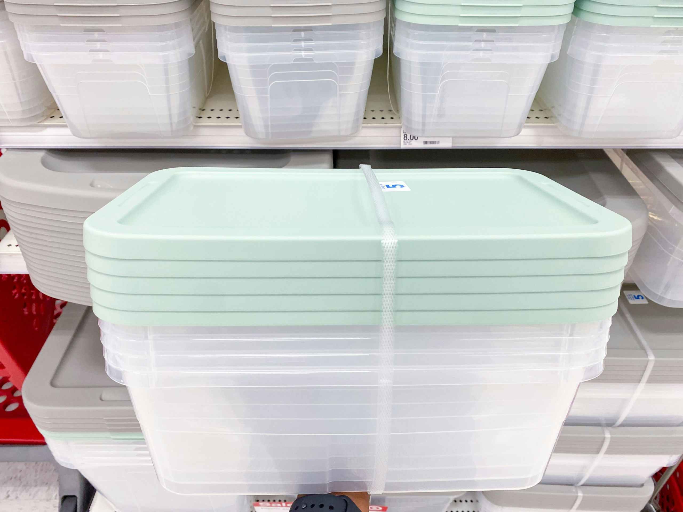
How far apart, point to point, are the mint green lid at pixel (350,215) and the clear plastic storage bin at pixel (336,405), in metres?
Straight line: 0.125 metres.
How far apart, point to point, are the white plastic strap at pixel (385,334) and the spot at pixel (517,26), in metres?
Straight line: 0.239 metres.
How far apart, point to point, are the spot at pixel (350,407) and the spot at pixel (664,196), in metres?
Straight line: 0.343 metres.
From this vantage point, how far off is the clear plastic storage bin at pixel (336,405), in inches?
Estimated at 18.4 inches.
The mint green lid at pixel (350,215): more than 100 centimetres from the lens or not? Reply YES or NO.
NO.
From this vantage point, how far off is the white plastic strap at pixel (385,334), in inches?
It's about 17.2 inches away.
